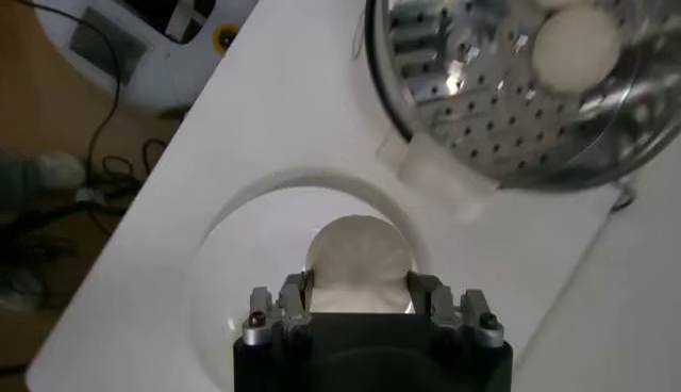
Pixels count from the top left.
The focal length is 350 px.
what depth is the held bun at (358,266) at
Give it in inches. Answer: 9.1 in
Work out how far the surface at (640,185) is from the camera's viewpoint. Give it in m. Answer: 0.516 m
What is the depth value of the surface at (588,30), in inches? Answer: 12.3 in
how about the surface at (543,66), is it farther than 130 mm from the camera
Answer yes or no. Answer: yes
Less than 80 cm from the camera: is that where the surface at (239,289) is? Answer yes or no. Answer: yes
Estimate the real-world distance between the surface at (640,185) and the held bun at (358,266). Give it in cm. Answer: 52.2 cm
